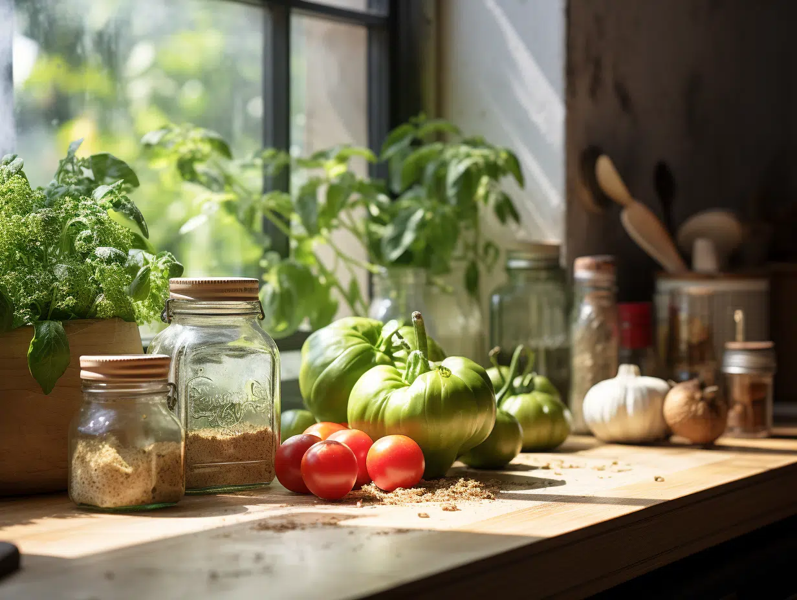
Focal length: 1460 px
> How far off is the spot at (457, 60) from whoever took this picture? A rough figure will do.
1516 mm
> what is distance of the tall glass jar located at (223, 383) to the camera
A rough figure will do.
1043 mm
> Estimate the distance that separates the large green tomato located at (427, 405) and the kitchen utensil located at (639, 219). A rough figure will do.
461 mm
> what depth is the kitchen utensil located at (639, 219) at
A rough figure will do.
1438 mm
